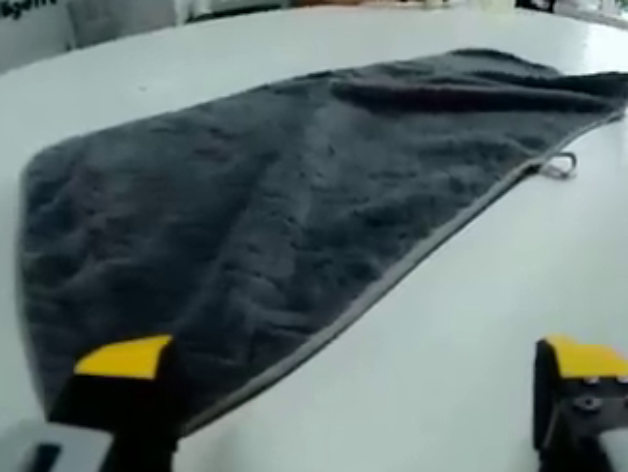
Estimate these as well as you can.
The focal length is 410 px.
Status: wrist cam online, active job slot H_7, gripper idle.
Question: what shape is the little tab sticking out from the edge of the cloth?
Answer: It's a small loop.

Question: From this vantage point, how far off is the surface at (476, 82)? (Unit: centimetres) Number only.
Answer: 43.6

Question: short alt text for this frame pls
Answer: Dark grey towel on a white table

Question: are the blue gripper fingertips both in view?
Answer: Both fingertips are in view, but they're yellow, not blue.

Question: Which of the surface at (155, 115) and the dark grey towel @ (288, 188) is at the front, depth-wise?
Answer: dark grey towel @ (288, 188)

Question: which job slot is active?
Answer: The active job slot is H_7.

